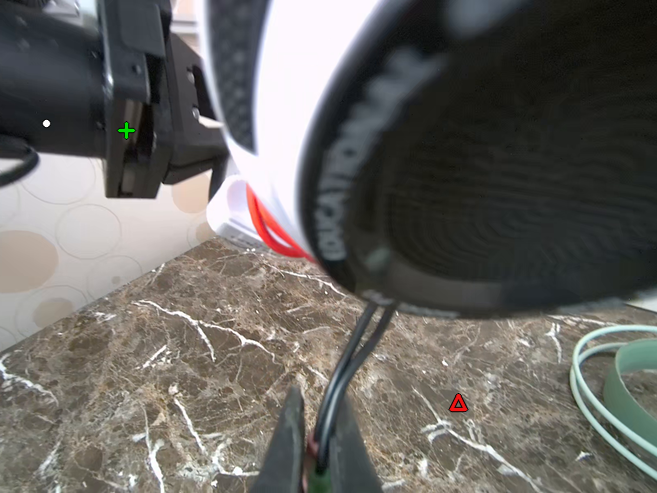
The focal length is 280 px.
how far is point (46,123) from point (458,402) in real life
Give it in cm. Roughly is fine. Around 40 cm.
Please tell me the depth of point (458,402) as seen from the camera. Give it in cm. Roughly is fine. Around 32 cm.
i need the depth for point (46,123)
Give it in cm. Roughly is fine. Around 11 cm.
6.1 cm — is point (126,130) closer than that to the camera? No.
